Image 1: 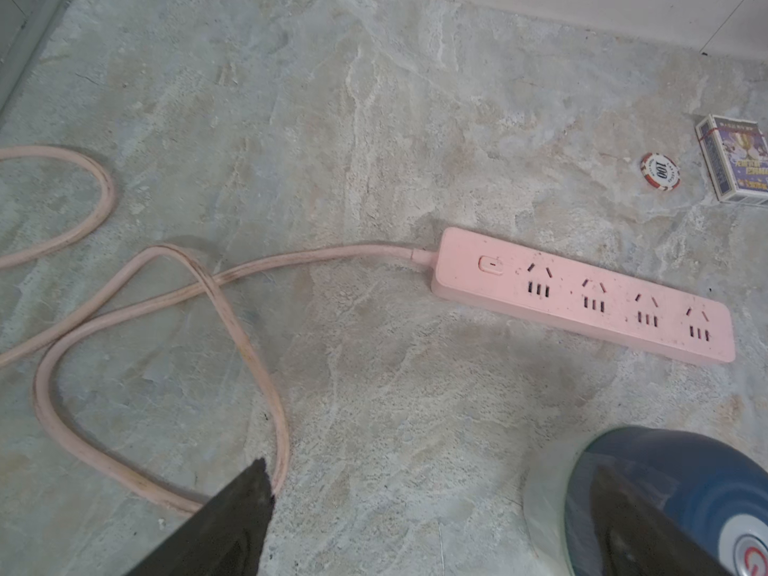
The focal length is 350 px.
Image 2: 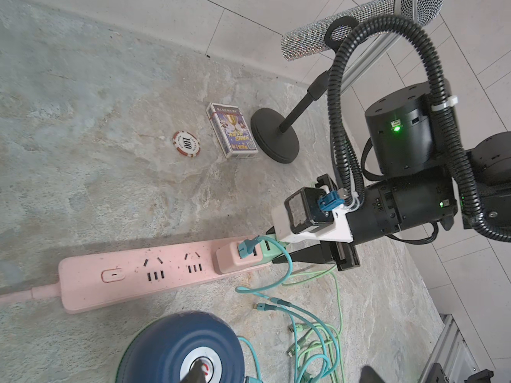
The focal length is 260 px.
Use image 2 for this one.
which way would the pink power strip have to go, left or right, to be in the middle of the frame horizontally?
right
